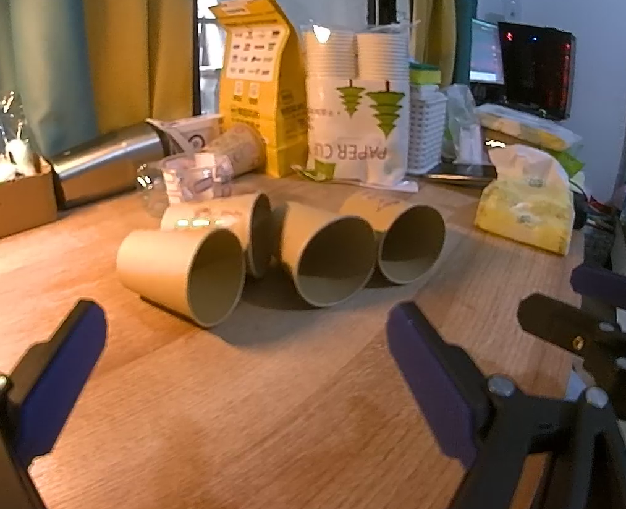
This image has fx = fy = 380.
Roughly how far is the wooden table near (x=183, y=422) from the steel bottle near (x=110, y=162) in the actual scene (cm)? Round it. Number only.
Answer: 36
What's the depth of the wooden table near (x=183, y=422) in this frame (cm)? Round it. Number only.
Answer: 19
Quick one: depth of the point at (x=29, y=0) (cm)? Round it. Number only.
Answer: 27
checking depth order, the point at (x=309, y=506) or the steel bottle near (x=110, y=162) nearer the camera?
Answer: point at (x=309, y=506)
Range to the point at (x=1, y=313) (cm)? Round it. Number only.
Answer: 23
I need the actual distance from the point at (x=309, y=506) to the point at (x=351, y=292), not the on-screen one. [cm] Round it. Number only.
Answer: 18
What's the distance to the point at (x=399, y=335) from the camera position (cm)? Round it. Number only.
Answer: 11
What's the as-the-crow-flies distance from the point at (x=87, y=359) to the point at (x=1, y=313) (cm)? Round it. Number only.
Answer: 23
